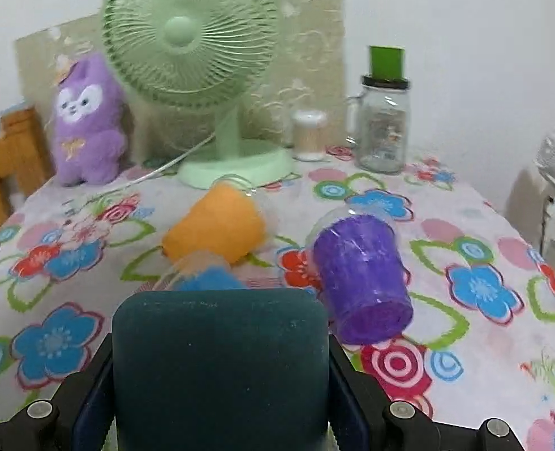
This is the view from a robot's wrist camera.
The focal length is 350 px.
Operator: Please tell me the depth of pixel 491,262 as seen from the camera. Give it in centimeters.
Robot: 31.4
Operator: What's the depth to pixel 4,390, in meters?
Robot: 0.177
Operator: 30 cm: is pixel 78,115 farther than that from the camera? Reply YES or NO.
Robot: YES
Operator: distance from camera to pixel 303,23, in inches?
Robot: 20.5
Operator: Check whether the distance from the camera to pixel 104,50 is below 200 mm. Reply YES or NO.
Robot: NO
